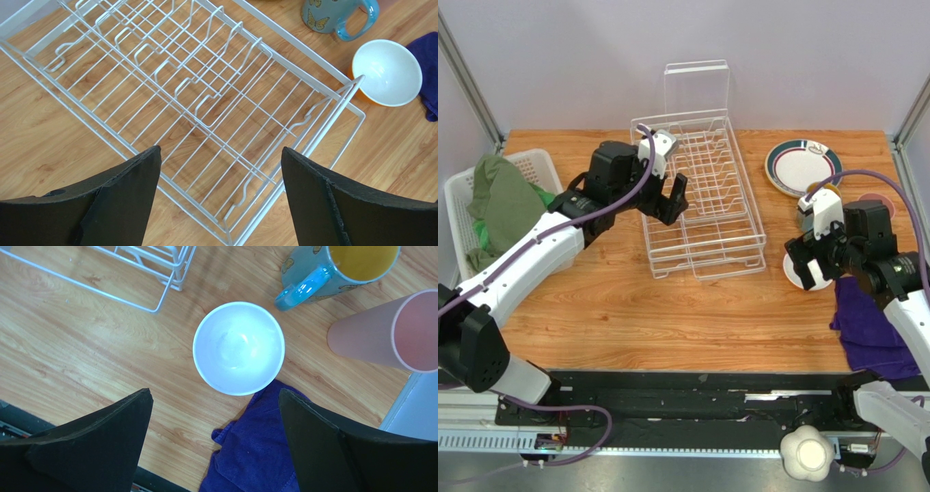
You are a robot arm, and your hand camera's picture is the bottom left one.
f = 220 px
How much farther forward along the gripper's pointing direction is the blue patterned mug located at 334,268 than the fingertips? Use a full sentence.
The blue patterned mug located at 334,268 lies ahead of the gripper tips, along the gripper axis, by 13.7 cm.
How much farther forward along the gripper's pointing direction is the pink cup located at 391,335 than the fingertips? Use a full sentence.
The pink cup located at 391,335 lies ahead of the gripper tips, along the gripper axis, by 8.6 cm.
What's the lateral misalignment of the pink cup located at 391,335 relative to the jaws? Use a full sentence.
The arm's lateral step to align the jaws with the pink cup located at 391,335 is 17.9 cm right.
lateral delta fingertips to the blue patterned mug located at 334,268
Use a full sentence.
The left/right gap between the gripper fingers and the blue patterned mug located at 334,268 measures 12.0 cm right.
